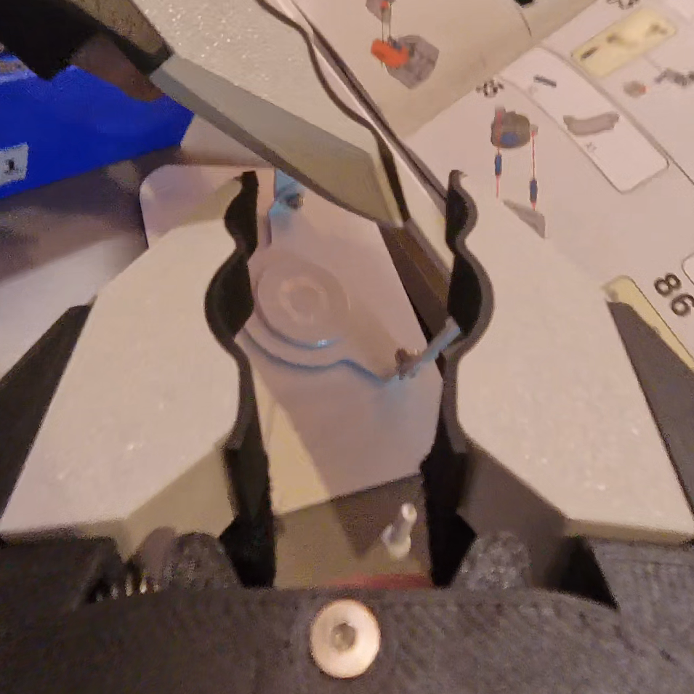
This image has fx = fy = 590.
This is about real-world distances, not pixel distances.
The Euclidean distance from the spot at pixel (390, 339) to the spot at pixel (81, 291) measures 19 cm.
The camera sees the spot at pixel (123, 22) at a depth of 9 cm.
The distance between the camera and the spot at pixel (440, 474) comes out to 35 cm.
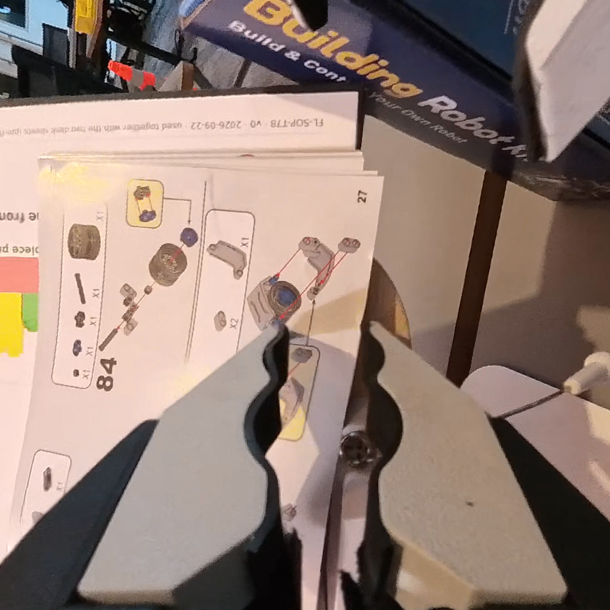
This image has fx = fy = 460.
The Euclidean distance from the spot at pixel (373, 328) to the spot at pixel (294, 378) measures 4 cm.
The camera sees the spot at pixel (294, 378) at a depth of 15 cm.
The distance between the camera and the spot at pixel (56, 319) comes out to 18 cm.
